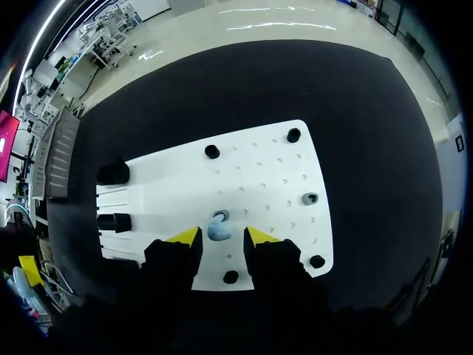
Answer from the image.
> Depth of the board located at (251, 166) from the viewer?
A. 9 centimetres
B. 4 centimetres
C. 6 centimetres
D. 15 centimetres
D
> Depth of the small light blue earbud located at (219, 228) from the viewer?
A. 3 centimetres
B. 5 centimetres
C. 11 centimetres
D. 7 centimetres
C
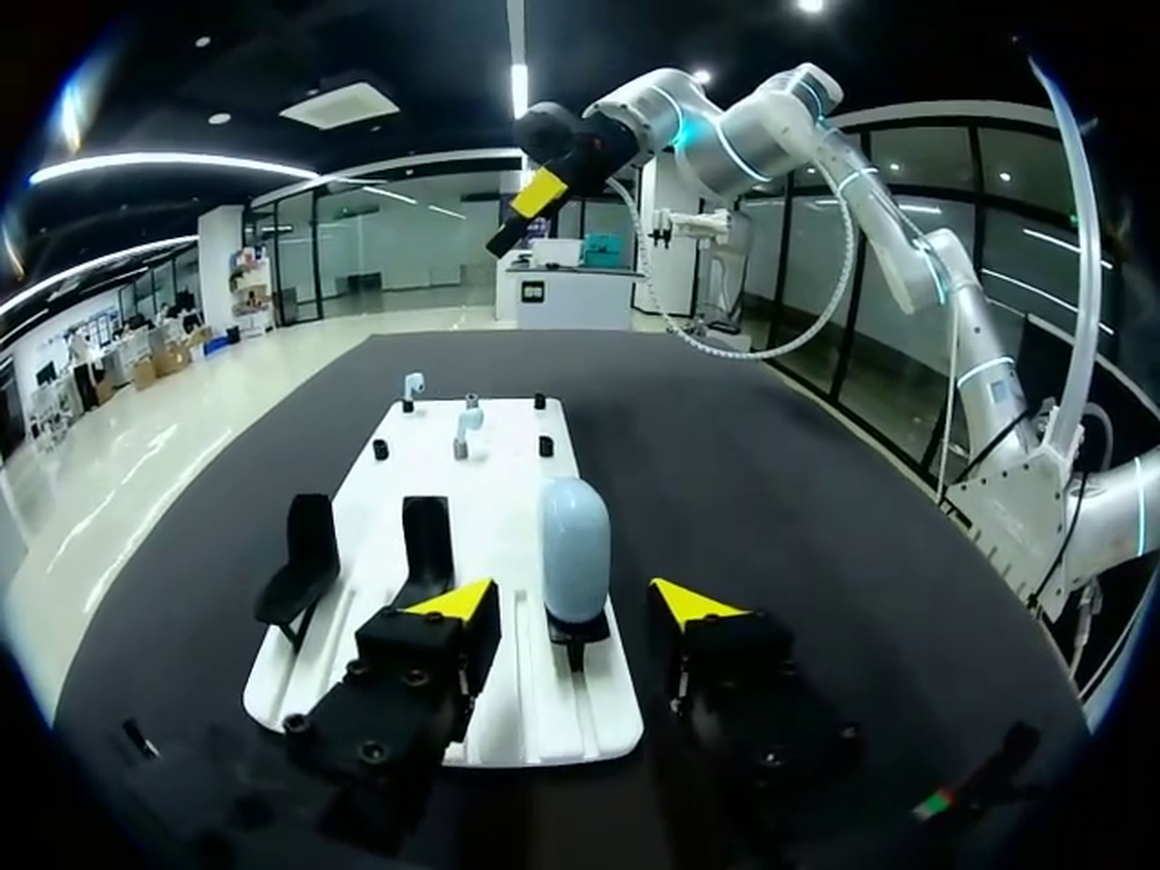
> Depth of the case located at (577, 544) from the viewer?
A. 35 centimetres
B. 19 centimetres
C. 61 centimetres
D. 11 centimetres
D
